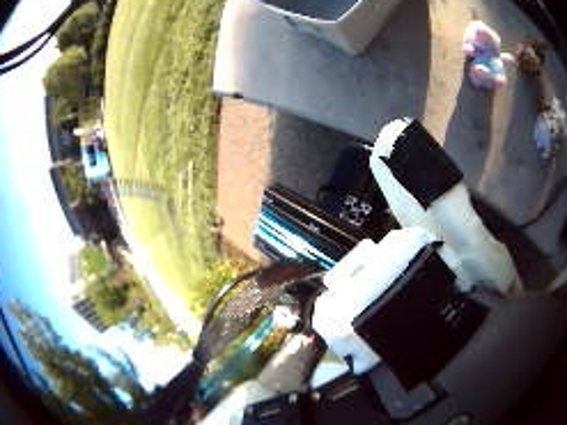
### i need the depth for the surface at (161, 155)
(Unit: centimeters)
225.0 centimeters

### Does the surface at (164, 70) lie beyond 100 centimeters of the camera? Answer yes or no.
yes

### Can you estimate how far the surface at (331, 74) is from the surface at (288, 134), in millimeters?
742 millimeters

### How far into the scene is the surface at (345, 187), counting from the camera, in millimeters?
663 millimeters

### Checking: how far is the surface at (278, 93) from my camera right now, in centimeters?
43.0 centimeters

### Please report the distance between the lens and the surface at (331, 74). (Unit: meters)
0.335 meters

